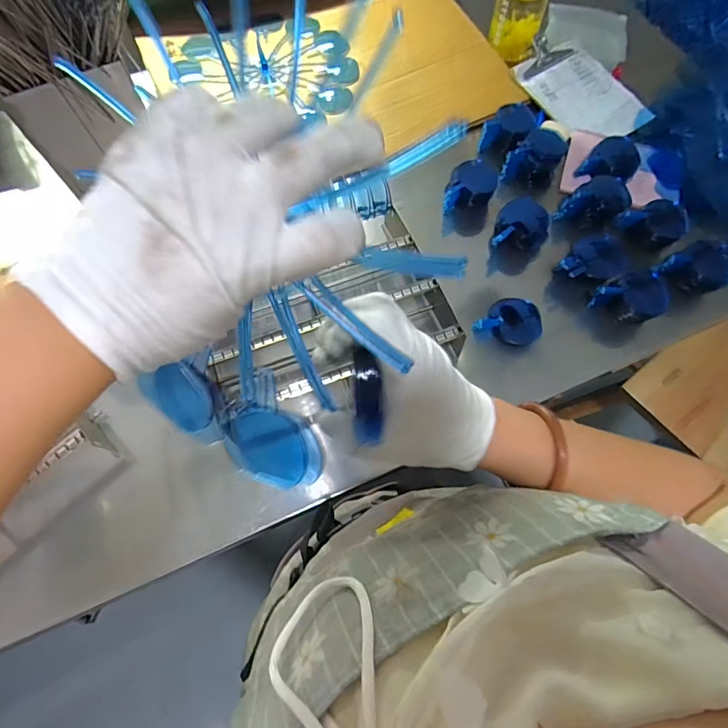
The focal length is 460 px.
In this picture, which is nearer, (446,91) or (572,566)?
(572,566)

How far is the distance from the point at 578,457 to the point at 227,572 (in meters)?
1.059

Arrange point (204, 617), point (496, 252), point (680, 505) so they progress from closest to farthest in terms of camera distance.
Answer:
point (680, 505) → point (496, 252) → point (204, 617)

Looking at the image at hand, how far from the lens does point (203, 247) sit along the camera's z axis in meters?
0.188

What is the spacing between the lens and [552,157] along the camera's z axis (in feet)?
2.361

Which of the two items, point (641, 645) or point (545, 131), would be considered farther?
point (545, 131)

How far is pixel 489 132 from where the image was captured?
745mm

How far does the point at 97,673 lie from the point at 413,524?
50.47 inches

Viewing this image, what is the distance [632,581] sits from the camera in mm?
211

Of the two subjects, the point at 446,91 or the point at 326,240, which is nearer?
the point at 326,240

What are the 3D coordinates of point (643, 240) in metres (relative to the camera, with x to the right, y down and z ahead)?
(0.410, -0.181, 0.674)

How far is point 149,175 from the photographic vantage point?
0.594 ft

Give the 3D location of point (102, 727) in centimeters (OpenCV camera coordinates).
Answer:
(-63.5, 88.3, 111.6)

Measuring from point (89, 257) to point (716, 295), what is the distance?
0.889 meters

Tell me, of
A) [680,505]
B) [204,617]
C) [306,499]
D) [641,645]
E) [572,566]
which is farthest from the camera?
[204,617]

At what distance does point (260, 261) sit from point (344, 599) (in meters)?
0.174

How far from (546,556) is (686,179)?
77.2 cm

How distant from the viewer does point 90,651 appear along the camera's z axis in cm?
114.3

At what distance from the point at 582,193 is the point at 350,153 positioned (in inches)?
23.26

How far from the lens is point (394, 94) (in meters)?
0.797

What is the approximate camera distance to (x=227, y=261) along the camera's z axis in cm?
19.3

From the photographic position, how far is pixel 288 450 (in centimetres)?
31.0

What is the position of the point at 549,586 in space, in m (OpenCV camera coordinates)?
(0.083, 0.099, 0.205)
